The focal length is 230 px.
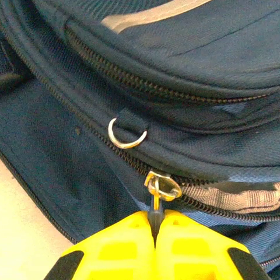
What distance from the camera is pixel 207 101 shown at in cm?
8.3

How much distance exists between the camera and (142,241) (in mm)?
69

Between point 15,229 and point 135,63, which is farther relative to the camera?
point 15,229

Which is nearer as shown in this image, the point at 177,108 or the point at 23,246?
the point at 177,108

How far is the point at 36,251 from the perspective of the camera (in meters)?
0.168

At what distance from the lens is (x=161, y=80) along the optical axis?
7.9cm

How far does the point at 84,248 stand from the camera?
6.6cm

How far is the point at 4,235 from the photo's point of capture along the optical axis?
166 millimetres

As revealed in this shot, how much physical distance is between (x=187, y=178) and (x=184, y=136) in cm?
1.6

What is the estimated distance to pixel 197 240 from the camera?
0.069 metres

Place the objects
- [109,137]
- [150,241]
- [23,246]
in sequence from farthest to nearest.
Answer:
[23,246] > [109,137] > [150,241]

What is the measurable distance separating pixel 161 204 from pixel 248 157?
0.121 ft

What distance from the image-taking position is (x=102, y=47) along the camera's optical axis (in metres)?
0.082

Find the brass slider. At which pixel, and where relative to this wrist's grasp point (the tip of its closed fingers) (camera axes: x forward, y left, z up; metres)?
[163, 187], offset (-0.006, -0.003, 0.017)

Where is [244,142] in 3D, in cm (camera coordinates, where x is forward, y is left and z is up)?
(8.6, -4.0, -0.1)

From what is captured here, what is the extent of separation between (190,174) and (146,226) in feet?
0.080

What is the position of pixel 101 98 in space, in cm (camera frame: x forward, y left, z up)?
(9.3, 1.5, 1.7)
